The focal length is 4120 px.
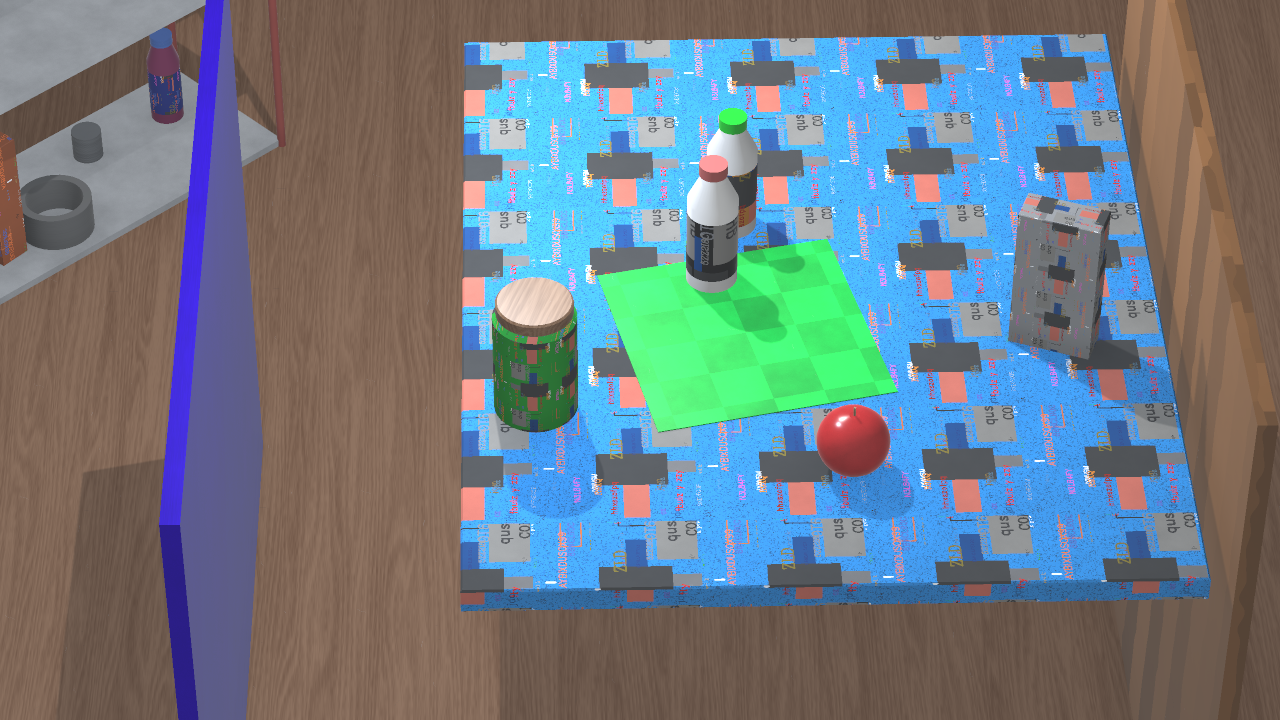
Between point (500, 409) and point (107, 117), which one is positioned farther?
point (107, 117)

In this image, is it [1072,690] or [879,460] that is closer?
[879,460]

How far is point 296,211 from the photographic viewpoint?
5.44 meters

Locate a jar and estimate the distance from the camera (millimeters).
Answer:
(535,355), 4104 millimeters

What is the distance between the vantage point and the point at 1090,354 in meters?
4.27

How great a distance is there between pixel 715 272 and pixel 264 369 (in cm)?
103.6

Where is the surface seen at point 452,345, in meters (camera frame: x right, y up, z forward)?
(-0.238, 0.018, 5.234)

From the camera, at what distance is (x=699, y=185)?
4277 millimetres

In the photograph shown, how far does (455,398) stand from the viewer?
16.918 feet

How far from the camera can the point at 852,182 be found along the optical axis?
4492 mm

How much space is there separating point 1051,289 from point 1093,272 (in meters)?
0.05

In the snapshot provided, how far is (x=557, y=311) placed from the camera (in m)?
4.10

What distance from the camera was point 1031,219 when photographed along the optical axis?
417.8 cm

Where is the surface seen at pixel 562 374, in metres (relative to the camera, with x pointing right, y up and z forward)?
(-0.078, -0.015, 4.134)

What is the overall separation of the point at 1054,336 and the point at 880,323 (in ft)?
0.60

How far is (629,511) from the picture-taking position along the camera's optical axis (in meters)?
4.09

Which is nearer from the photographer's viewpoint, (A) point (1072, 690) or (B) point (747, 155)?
(B) point (747, 155)

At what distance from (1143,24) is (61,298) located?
1.52 m
